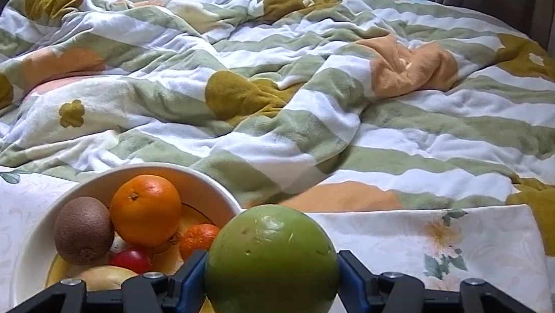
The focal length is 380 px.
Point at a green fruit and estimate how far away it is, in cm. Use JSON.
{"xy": [271, 264], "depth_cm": 11.2}
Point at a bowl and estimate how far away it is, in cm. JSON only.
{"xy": [207, 202], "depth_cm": 29.3}
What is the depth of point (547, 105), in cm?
60.6
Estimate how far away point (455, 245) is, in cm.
27.1
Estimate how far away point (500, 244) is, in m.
0.26
